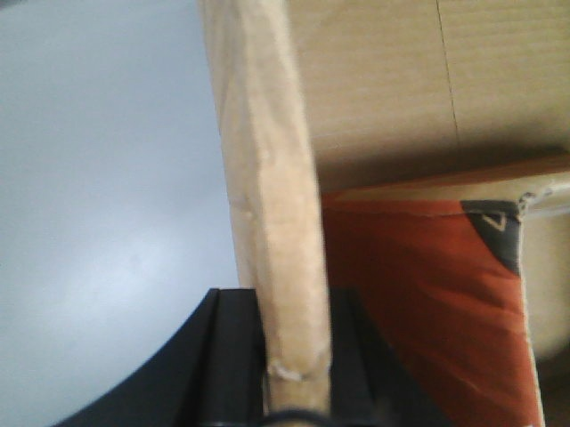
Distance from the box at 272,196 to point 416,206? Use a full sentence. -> The box at 272,196 lies at a distance from point 416,206 of about 120 mm.
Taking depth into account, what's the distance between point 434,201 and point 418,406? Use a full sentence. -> The distance of point 434,201 from point 418,406 is about 115 mm.
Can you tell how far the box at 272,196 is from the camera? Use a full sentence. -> The distance between the lens and the box at 272,196 is 80 mm.
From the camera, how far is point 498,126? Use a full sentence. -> In this image, the depth of point 498,126 is roughly 277 mm.
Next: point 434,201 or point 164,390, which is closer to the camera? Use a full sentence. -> Of point 434,201 and point 164,390, the camera is closer to point 164,390.
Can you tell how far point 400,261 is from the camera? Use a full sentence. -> Point 400,261 is at a depth of 211 mm.
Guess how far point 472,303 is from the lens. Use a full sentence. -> The distance from the camera to point 472,303 comes out to 170 mm.
